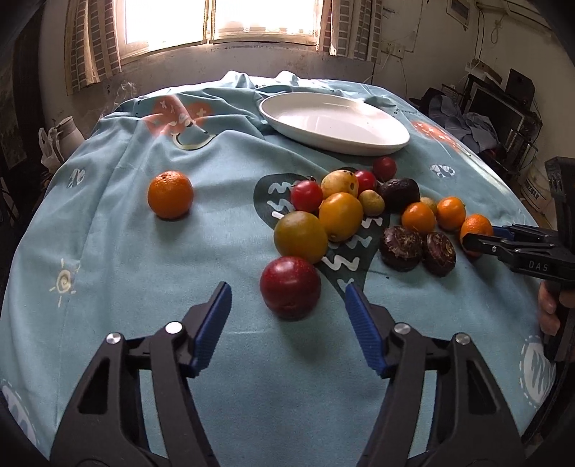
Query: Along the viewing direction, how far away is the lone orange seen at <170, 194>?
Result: About 17.3 centimeters from the camera.
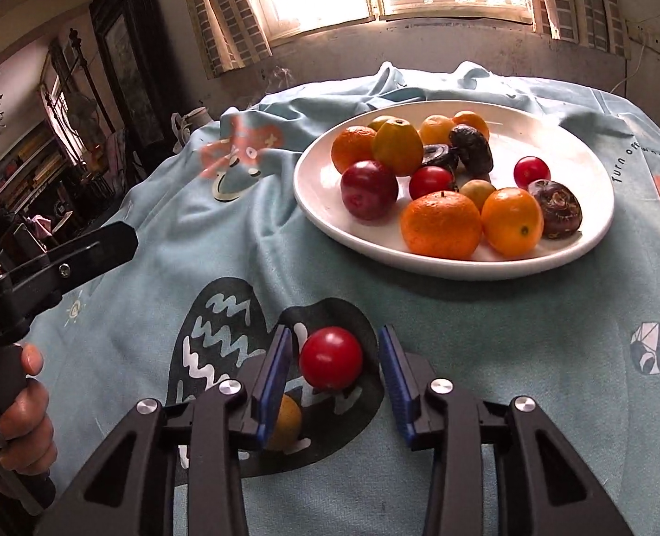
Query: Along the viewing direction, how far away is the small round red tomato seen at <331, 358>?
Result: About 11.6 centimeters from the camera.
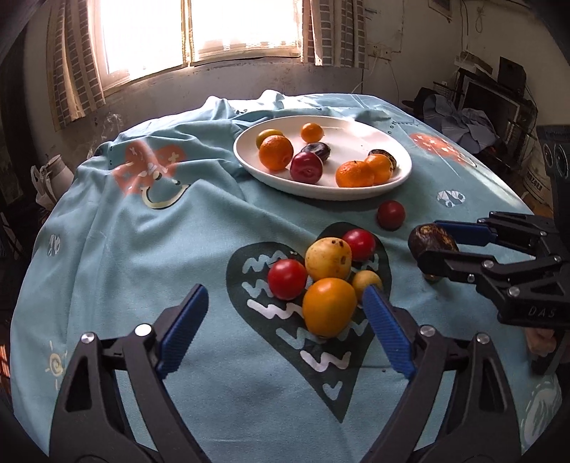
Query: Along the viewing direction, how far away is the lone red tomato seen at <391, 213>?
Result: About 20.6 centimeters from the camera.
